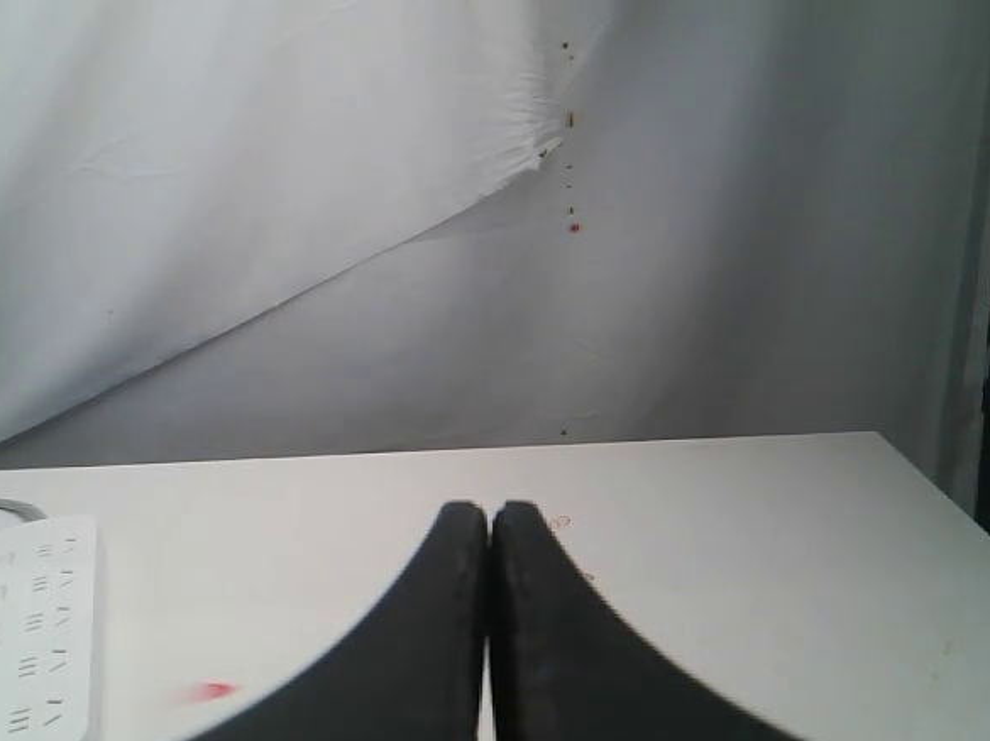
The TCP must translate sideways to align with the power strip @ (22, 652), by 24.0 centimetres left.
Along where the gripper points, the separation between its tips and the power strip @ (22, 652) is 26.8 centimetres.
In image space, the end effector points at the power strip @ (22, 652) after moving down.
